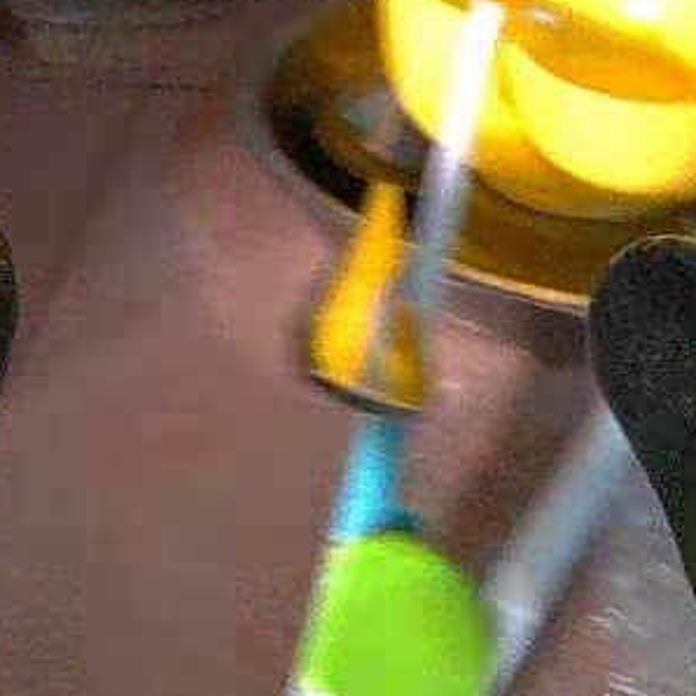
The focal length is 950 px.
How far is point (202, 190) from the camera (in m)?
0.254
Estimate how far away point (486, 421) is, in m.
0.184
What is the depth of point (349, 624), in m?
0.130
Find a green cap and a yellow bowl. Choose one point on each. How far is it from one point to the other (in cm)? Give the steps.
Green cap: at (400, 652), depth ≈ 12.8 cm
Yellow bowl: at (673, 10), depth ≈ 26.3 cm
Gap in the image plane ≈ 15.4 cm
Depth gap = 26.3 - 12.8 = 13.5 cm
Total distance = √(gap in the image plane² + depth gap²) = √(15.4² + 13.5²) = 20.5 cm
